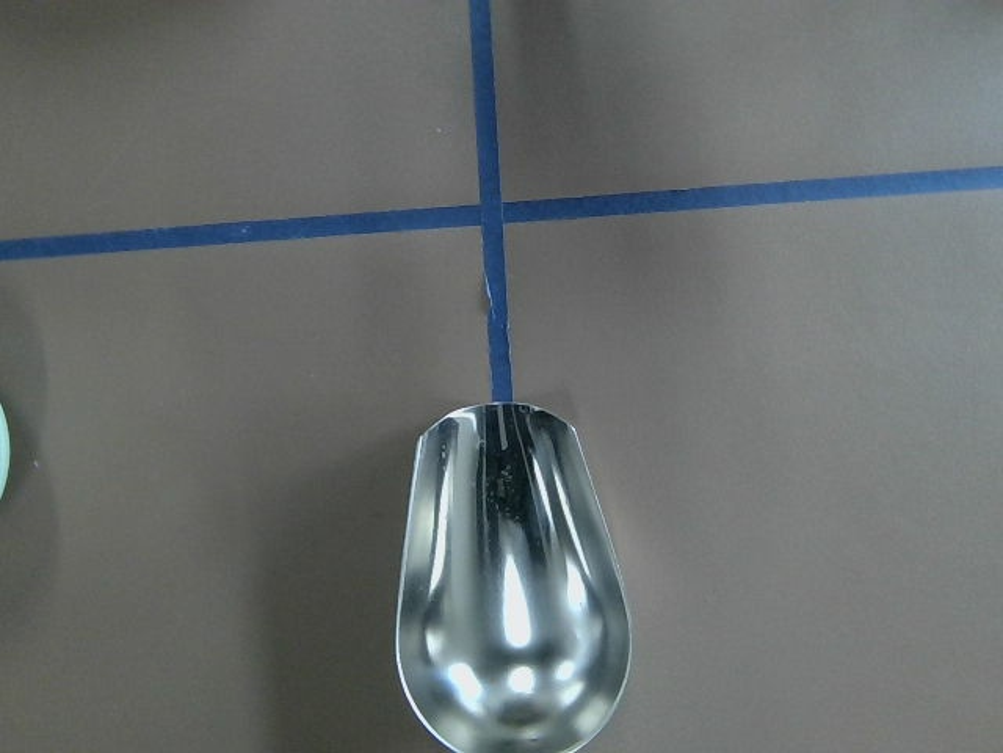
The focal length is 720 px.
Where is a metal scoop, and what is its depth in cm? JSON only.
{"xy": [513, 623], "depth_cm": 31.1}
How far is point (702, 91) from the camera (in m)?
0.340
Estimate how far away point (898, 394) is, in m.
0.335
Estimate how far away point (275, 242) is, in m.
0.347
